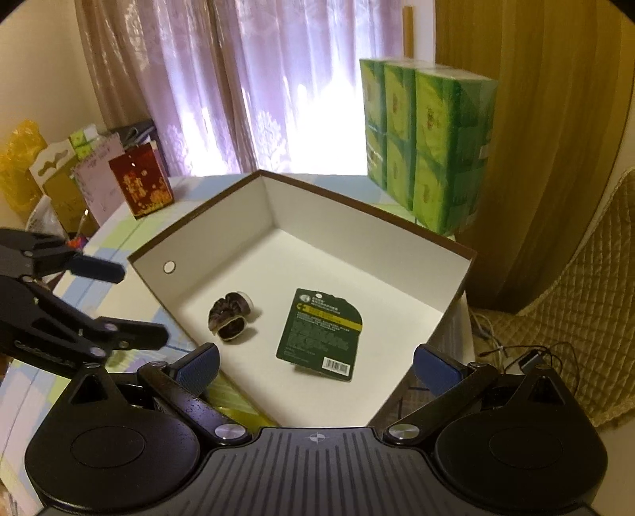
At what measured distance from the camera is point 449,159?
1.178ft

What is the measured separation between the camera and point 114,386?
6.5 cm

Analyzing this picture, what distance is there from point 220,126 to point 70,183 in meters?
0.819

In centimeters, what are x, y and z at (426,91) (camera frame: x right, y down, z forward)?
(15.0, -24.7, 32.5)

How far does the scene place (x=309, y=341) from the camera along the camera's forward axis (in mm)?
324

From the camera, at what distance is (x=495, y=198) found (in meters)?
0.573

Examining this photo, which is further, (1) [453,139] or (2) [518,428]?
(1) [453,139]

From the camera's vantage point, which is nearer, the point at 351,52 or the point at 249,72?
the point at 351,52

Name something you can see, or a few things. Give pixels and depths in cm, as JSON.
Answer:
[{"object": "brown-rimmed white box", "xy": [357, 254], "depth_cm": 40.7}, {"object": "dark green packet", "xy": [320, 334], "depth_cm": 33.6}, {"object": "red gift bag", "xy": [141, 185], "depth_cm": 54.5}, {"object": "dark brown scrunchie", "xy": [230, 322], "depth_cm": 35.3}]

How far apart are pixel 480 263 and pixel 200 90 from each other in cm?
146.5

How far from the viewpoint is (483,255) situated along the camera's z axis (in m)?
0.699

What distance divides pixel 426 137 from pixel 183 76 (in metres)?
1.416

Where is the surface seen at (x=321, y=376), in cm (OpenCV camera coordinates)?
(0.6, 11.5, 32.4)

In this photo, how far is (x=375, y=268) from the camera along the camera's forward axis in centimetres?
39.8

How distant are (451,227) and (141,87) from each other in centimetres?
176.9

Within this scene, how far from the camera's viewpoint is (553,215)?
0.554 metres

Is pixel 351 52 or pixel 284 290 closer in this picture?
pixel 284 290

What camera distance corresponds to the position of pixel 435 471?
4.4 cm
